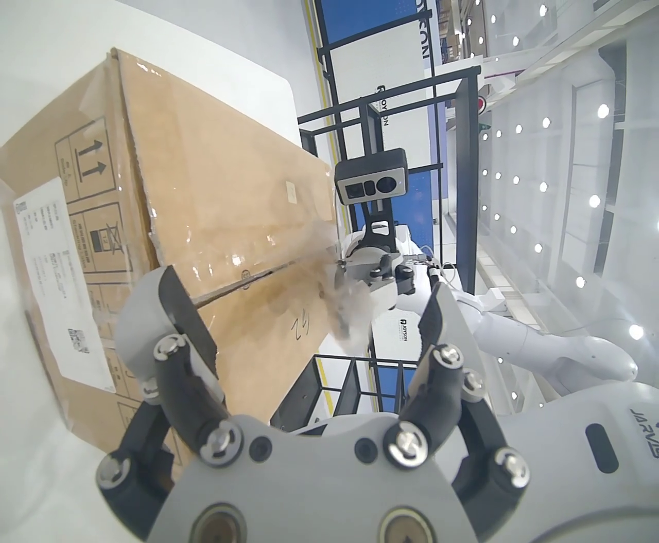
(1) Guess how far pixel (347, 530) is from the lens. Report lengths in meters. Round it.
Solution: 0.04 meters
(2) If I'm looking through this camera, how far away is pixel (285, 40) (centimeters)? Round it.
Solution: 189 centimeters
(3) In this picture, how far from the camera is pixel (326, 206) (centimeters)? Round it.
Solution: 33 centimeters
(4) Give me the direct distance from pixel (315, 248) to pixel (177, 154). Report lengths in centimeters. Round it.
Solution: 18 centimeters
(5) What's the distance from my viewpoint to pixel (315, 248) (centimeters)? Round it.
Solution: 29 centimeters
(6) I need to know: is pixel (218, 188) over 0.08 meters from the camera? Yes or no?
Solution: yes
